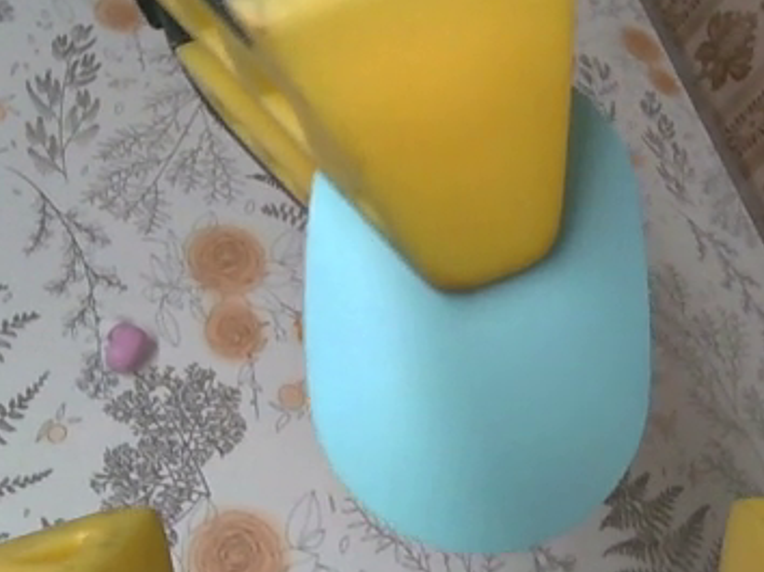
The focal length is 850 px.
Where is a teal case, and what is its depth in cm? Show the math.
Position in the image: (482, 417)
Edge pixels: (305, 335), (647, 317)
Size in the image = sqrt((647 - 305)**2 + (335 - 317)**2) = 342 px
Actual size ~ 3.8 cm
Distance = focal length * actual size / size in the image = 850 * 3.8 / 342 = 9.4 cm
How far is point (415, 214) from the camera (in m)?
0.086
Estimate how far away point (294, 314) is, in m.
0.425
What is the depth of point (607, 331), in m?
0.094
